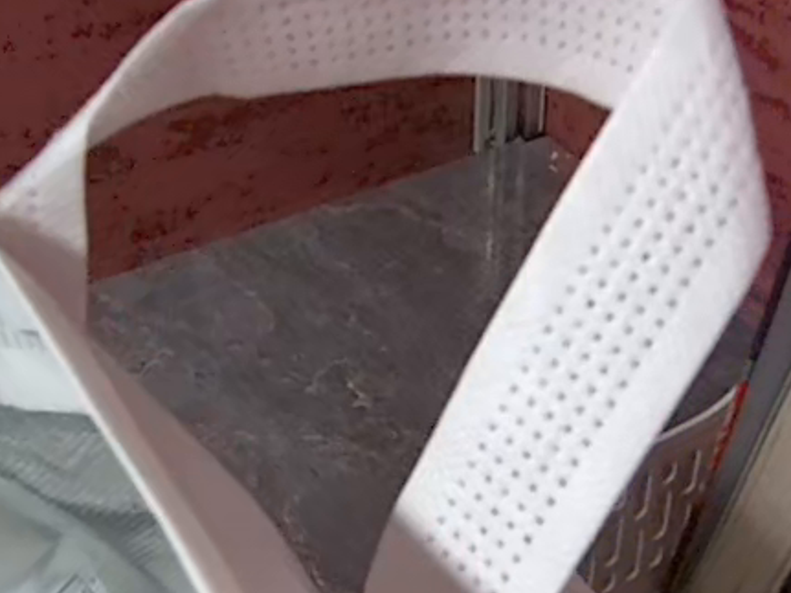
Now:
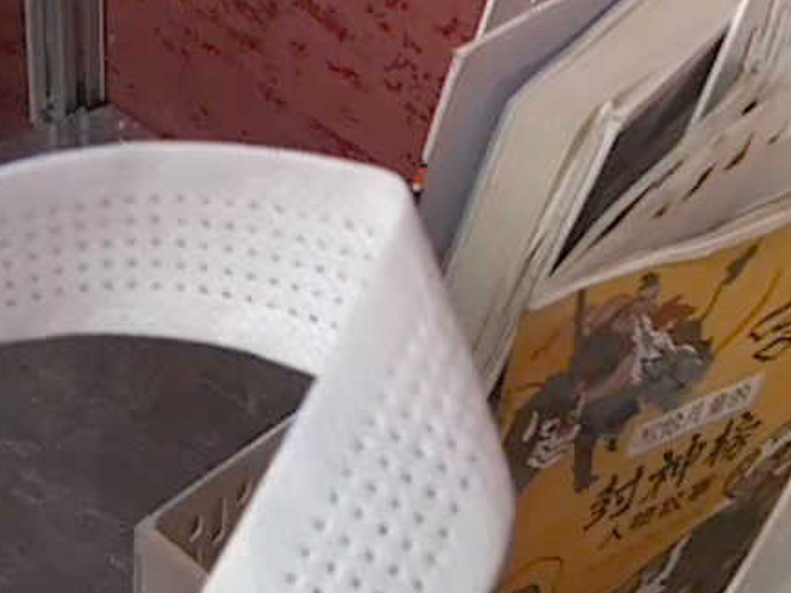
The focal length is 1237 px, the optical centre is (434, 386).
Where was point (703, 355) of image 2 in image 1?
out of view
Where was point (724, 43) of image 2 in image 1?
out of view
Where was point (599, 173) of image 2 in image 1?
out of view
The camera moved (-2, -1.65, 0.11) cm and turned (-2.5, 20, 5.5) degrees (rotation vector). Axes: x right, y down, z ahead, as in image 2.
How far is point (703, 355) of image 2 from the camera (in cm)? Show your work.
Same point in image 1: out of view, so can't triangulate
Depth ≈ 35.2 cm
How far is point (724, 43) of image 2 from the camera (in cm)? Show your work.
Same point in image 1: out of view, so can't triangulate
Depth ≈ 38.0 cm
